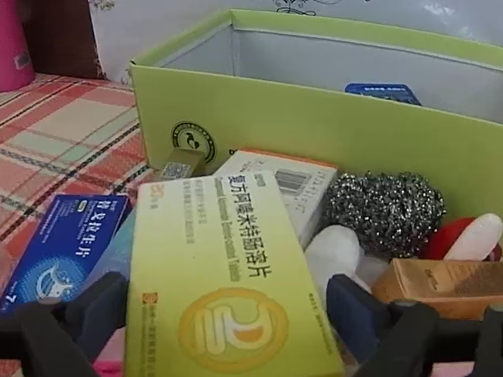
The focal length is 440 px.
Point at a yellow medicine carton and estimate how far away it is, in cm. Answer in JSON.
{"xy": [225, 317], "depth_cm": 12.1}
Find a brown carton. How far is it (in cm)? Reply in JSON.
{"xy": [457, 287], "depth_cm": 18.0}
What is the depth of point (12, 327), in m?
0.079
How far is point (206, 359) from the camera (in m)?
0.109
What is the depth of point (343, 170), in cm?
25.5
